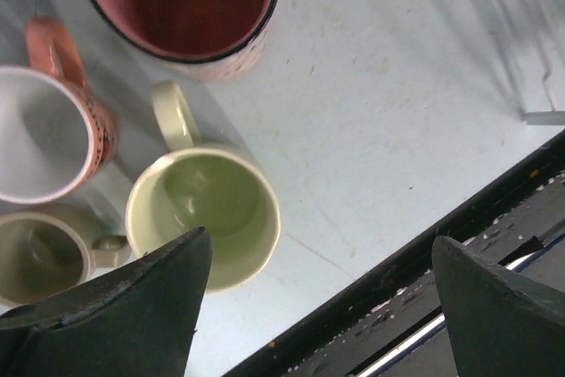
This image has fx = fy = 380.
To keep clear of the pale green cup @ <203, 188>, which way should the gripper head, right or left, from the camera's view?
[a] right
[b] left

a

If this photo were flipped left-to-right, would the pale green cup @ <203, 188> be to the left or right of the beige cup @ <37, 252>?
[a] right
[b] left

b

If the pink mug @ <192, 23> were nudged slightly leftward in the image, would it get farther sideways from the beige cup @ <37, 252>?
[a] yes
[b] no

b

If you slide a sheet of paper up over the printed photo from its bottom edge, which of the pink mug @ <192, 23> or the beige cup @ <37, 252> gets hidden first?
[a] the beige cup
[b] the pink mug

a

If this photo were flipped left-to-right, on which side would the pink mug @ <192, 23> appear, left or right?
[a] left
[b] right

b

